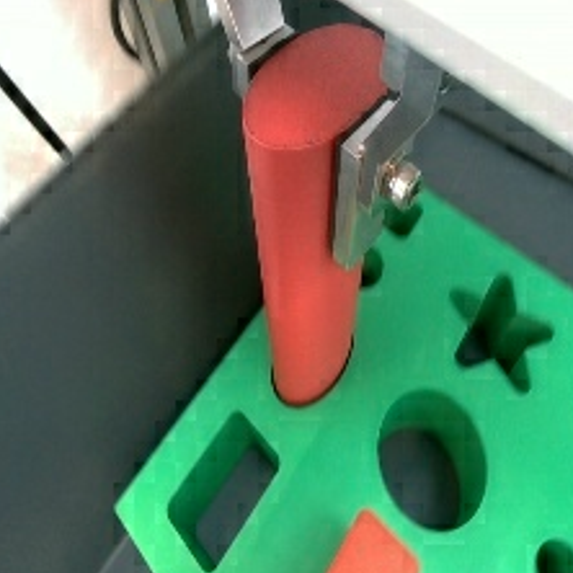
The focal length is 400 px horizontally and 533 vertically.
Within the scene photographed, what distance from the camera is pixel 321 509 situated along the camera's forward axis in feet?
0.639

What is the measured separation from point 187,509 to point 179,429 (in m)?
0.036

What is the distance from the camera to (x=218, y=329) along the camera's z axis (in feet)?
0.858

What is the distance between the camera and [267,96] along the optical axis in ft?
0.401

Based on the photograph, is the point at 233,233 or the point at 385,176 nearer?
the point at 385,176

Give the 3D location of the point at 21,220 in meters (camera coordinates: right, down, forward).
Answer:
(-0.110, -0.021, 0.167)

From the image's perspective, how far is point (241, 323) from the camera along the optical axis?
0.276 m

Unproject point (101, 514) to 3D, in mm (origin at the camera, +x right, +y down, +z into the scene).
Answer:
(-107, 99, 234)

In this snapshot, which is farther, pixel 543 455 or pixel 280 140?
pixel 543 455

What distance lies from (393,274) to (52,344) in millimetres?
184

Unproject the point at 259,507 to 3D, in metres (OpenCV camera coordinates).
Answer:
(-0.013, 0.081, 0.198)

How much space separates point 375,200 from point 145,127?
12.6 cm

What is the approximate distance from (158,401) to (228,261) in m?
0.075

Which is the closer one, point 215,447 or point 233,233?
point 215,447

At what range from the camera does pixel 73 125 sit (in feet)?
0.838

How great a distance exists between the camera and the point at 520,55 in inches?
2.41

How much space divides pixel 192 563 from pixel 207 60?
0.608 ft

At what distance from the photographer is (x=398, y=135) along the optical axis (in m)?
0.109

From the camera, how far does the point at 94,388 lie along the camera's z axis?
210 mm

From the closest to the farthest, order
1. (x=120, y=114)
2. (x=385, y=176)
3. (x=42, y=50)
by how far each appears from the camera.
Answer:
(x=385, y=176)
(x=120, y=114)
(x=42, y=50)

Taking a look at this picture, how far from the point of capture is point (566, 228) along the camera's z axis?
303 millimetres

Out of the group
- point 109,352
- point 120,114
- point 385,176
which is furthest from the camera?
point 109,352

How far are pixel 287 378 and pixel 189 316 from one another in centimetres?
7.2
